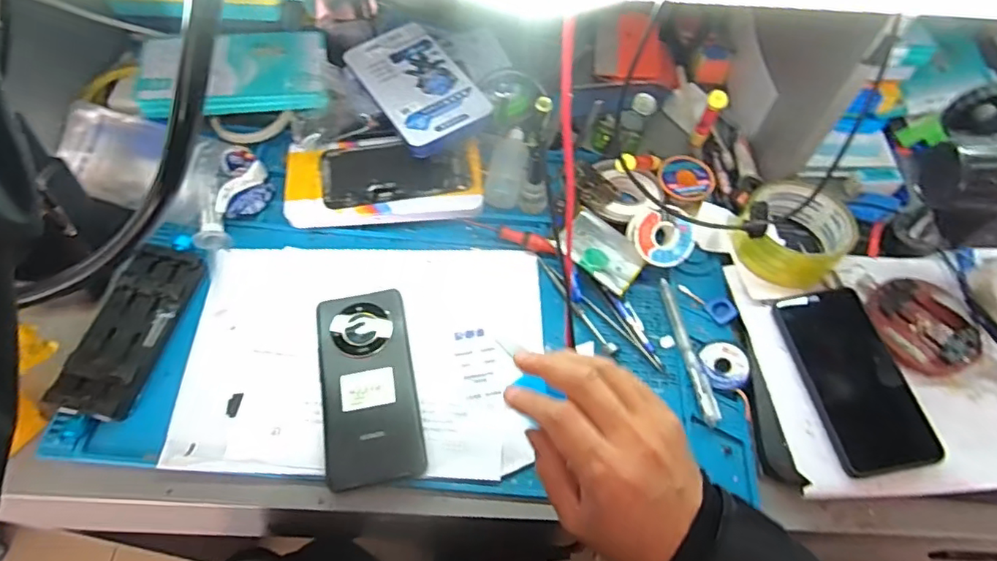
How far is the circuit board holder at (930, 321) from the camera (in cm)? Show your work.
Edge pixels: (894, 278), (954, 374)
Real size parallel to the image plane ≈ 9.7 cm
Size in pixels = √((954 - 894)² + (374 - 278)²) = 113 px
Focal length ≈ 560 px
Depth = focal length × real size / size in pixels = 560 × 9.7 / 113 = 48.1 cm
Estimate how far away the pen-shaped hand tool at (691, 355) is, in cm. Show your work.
Edge pixels: (662, 278), (715, 425)
Real size parallel to the image plane ≈ 13.7 cm
Size in pixels = √((715 - 662)² + (425 - 278)²) = 156 px
Depth = focal length × real size / size in pixels = 560 × 13.7 / 156 = 49.2 cm
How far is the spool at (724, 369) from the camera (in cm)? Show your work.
Edge pixels: (702, 366), (749, 366)
Real size parallel to the image plane ≈ 4.1 cm
Size in pixels = 749 - 702 = 47 px
Depth = focal length × real size / size in pixels = 560 × 4.1 / 47 = 48.9 cm
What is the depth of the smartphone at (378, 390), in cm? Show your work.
Edge pixels: (349, 296), (377, 485)
Real size parallel to the image plane ≈ 15.6 cm
Size in pixels = √((377 - 349)² + (485 - 296)²) = 191 px
Depth = focal length × real size / size in pixels = 560 × 15.6 / 191 = 45.7 cm
